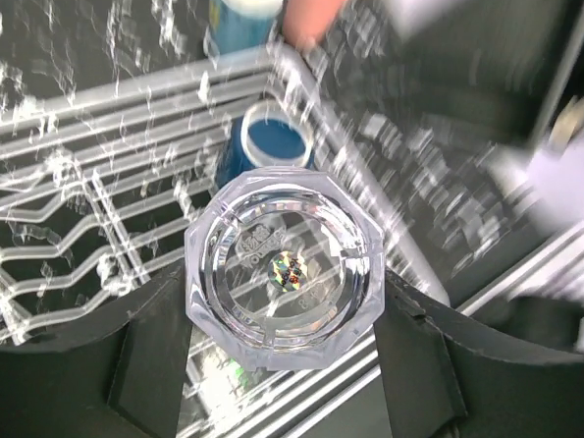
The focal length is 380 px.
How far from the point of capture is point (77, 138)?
0.409 m

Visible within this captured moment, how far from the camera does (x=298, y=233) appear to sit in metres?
0.125

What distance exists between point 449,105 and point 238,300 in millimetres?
103

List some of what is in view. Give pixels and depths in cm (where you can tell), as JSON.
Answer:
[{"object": "glass", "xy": [283, 270]}, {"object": "rack", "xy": [95, 162], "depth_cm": 40.7}]

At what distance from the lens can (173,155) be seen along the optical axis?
43.9 cm

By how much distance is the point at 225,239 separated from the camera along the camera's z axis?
4.79 inches

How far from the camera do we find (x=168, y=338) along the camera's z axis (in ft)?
0.353

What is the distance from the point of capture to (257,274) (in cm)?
12.4

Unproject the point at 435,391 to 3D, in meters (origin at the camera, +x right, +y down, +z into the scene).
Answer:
(0.032, 0.039, 0.085)

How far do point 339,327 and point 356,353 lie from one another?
1.095 ft

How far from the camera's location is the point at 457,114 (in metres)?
0.140

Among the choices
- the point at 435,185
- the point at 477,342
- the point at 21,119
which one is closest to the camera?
the point at 477,342

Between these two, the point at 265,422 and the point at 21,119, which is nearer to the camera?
the point at 265,422

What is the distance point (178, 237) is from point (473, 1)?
0.348 m

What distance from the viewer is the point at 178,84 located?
47.4 cm

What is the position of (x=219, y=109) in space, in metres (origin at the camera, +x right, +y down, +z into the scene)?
(-0.091, -0.137, 0.482)

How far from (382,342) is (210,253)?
0.066 m
